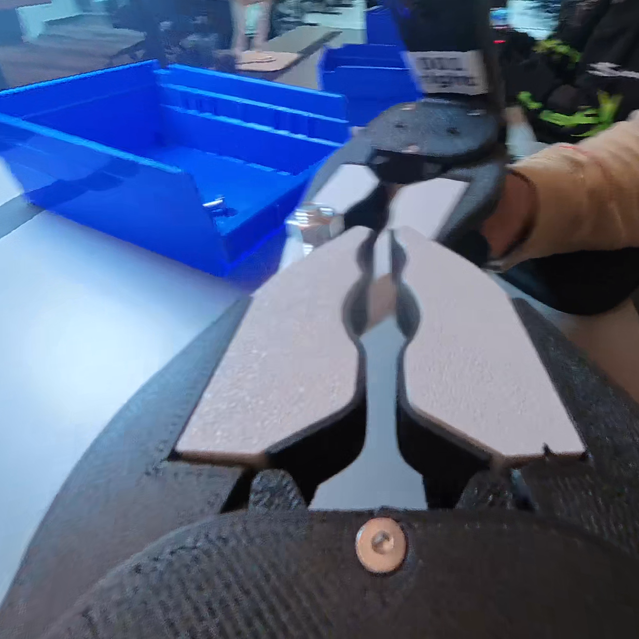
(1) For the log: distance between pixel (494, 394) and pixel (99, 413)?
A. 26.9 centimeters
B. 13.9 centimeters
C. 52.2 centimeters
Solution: A. 26.9 centimeters
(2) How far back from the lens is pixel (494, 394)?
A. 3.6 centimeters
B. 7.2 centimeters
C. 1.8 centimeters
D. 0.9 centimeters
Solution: B. 7.2 centimeters
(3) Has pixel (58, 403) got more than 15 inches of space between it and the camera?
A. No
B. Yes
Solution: A. No
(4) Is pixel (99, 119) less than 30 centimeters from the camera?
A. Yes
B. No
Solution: B. No
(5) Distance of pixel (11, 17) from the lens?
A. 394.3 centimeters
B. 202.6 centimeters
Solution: A. 394.3 centimeters
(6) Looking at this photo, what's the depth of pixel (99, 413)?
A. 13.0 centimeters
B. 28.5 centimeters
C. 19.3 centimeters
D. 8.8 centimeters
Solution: B. 28.5 centimeters
